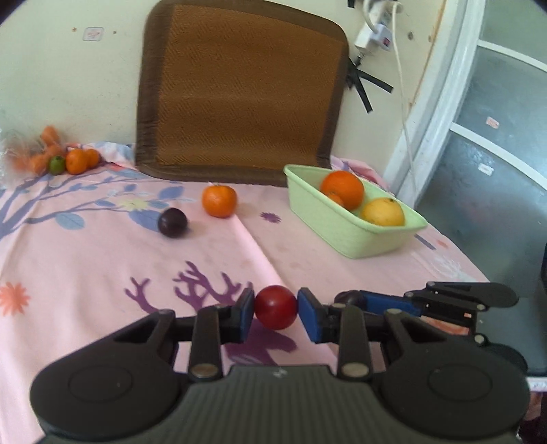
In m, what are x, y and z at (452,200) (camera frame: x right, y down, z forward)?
(0.435, -0.087, 0.532)

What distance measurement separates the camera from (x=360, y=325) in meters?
0.085

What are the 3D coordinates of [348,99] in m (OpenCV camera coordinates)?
(0.154, -0.301, 0.497)

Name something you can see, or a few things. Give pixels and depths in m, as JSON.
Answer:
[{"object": "red fruit", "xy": [275, 306], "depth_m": 0.140}, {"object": "pink tablecloth", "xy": [85, 273], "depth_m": 0.151}]

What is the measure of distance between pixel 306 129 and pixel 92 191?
0.395 metres

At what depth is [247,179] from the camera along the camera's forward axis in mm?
401

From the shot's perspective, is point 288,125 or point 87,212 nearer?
point 87,212

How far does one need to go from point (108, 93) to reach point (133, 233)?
281 mm

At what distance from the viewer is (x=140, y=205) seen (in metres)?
0.251

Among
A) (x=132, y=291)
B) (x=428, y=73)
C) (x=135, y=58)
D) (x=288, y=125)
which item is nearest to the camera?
(x=132, y=291)

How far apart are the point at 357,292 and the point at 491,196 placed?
20.27 inches

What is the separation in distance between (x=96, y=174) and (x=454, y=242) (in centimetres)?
75.7

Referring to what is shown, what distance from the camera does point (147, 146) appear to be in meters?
0.367

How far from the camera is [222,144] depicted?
1.404 feet

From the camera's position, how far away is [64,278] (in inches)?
5.40

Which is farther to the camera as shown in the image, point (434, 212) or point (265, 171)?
point (434, 212)

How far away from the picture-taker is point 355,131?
0.559 metres

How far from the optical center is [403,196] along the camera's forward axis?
667mm
